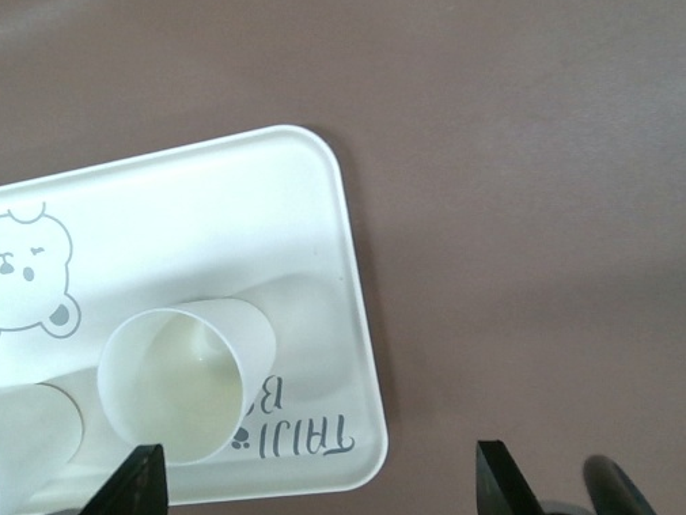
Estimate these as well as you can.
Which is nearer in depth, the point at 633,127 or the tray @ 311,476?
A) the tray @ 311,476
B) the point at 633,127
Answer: B
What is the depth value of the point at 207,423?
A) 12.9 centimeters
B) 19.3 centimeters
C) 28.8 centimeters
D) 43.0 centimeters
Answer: C
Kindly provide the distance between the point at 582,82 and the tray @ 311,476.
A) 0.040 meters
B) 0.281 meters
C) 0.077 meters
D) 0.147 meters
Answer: B
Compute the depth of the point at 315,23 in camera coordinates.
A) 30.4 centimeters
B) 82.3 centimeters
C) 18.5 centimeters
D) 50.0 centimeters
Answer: A
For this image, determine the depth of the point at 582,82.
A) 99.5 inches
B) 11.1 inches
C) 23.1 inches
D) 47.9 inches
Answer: B
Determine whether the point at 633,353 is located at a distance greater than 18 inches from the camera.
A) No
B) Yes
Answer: A
